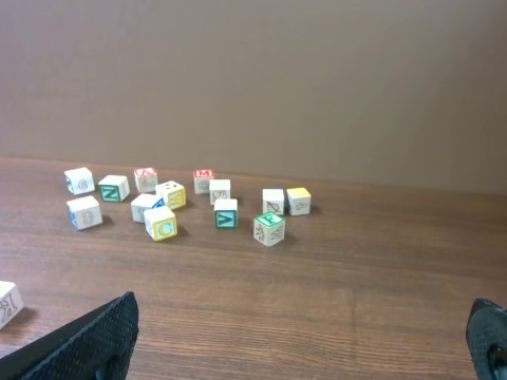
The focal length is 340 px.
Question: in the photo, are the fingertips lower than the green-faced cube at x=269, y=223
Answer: Yes.

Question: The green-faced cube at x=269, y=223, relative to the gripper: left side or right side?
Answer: Left.

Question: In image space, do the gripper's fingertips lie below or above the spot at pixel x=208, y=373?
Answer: Above.

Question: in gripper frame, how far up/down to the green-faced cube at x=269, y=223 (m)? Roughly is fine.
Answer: Down by 0.15 m.

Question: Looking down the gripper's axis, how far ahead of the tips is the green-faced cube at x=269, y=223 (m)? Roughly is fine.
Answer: 0.30 m.

